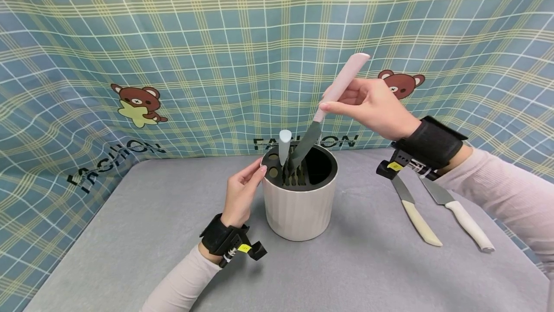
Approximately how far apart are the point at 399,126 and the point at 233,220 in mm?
285

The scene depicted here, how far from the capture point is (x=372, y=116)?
0.26m

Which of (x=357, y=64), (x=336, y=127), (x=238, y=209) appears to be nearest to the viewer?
(x=357, y=64)

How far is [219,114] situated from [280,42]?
249 mm

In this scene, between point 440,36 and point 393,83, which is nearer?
point 440,36

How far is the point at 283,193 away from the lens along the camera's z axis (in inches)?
13.54

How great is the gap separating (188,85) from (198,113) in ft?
0.29

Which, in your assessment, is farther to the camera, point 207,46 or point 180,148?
point 180,148

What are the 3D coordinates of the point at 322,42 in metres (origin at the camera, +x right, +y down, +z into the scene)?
(0.095, -0.257, 0.419)

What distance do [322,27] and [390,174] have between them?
1.108ft

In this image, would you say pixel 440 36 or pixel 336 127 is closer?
pixel 440 36

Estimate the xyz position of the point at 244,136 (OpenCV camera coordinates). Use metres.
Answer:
(-0.098, -0.067, 0.643)

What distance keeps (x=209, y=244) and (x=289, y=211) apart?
147 mm

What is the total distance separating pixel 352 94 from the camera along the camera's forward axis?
29.6 cm

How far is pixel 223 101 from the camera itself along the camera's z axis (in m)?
0.52

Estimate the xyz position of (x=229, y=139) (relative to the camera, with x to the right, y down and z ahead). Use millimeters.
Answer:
(-151, -60, 661)

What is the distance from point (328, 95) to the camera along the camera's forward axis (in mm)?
289

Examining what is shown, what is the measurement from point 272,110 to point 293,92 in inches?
3.19

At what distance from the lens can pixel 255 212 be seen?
1.752ft

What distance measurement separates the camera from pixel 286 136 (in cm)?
28.2

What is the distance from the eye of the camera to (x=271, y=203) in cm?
39.9

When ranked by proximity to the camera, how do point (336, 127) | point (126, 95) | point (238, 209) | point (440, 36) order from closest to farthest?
point (238, 209), point (440, 36), point (126, 95), point (336, 127)

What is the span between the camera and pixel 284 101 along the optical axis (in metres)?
0.53
